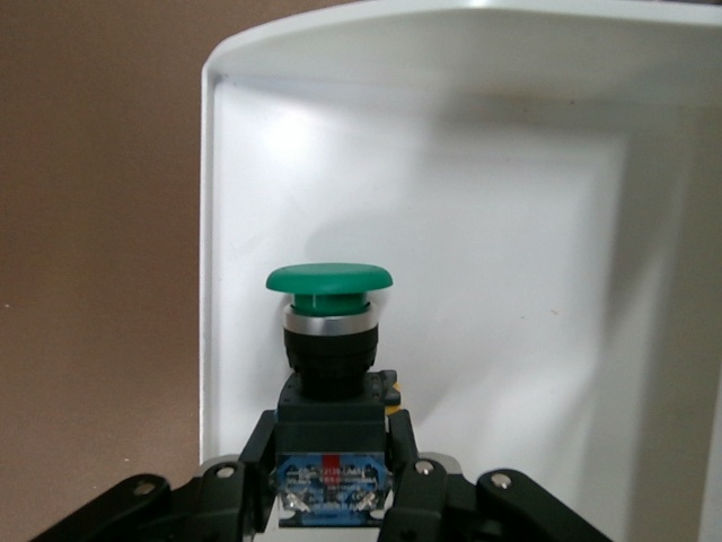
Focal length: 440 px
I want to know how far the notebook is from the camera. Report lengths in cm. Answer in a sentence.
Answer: I don't see any notebook in this image.
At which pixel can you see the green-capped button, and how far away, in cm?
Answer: (329, 339), 13.4 centimetres
